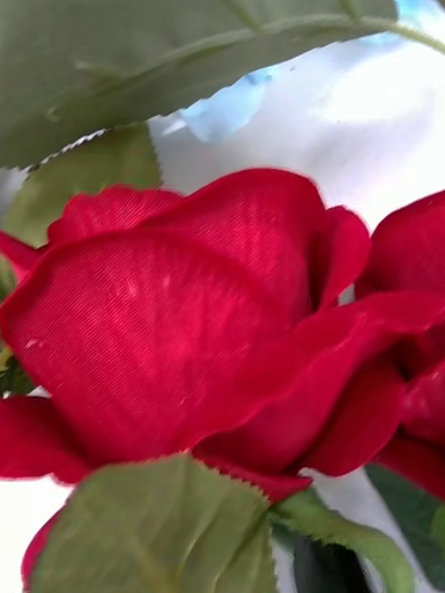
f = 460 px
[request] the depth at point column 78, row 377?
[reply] approximately 0.076m
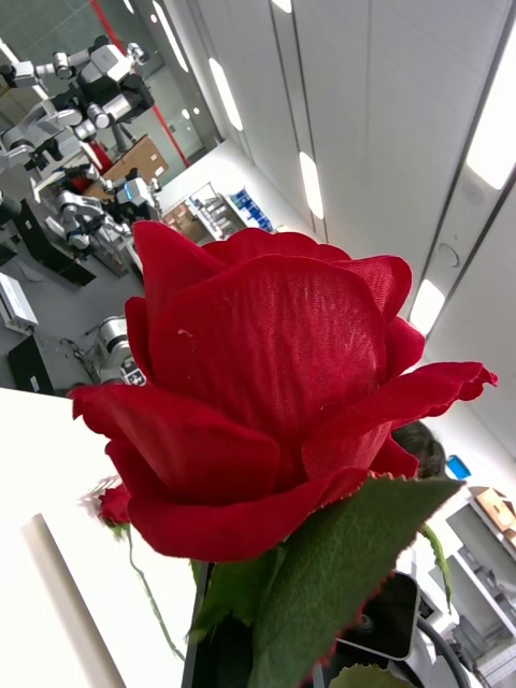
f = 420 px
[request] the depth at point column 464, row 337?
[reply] approximately 4.115m
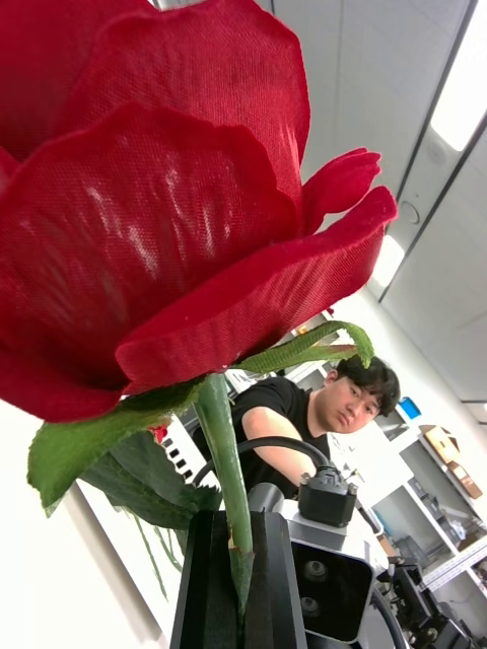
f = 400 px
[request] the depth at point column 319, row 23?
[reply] approximately 3.035m
